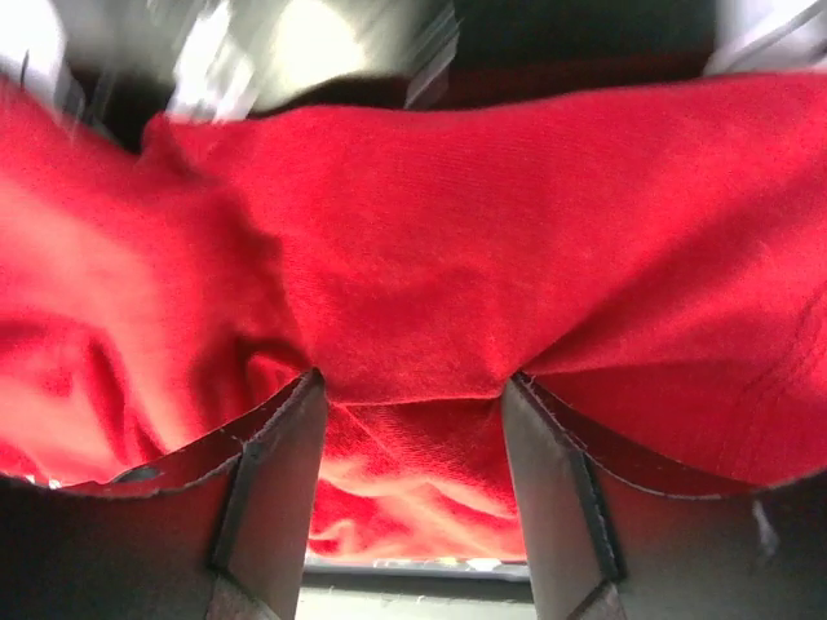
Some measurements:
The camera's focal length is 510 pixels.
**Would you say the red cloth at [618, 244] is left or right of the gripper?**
right

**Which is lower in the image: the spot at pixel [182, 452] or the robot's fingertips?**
the spot at pixel [182, 452]

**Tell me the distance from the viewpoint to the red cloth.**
103 mm

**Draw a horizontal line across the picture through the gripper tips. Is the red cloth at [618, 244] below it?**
no

